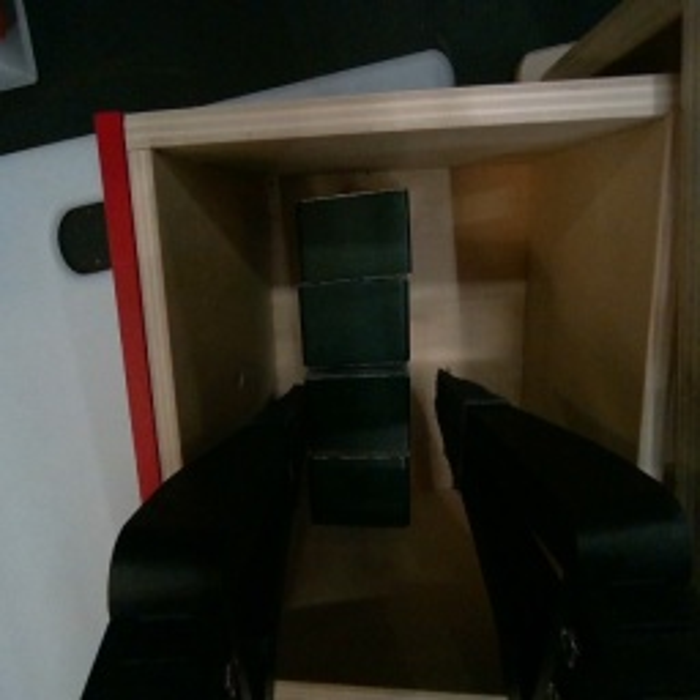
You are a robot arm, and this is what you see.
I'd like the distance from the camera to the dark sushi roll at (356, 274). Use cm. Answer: 13.0 centimeters
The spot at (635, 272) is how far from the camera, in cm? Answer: 9.5 centimeters
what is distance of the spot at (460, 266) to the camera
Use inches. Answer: 6.9 inches
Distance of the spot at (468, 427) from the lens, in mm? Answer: 117 millimeters
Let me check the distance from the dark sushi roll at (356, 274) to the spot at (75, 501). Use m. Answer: 0.175 meters
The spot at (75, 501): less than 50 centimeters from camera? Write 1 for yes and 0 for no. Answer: 1
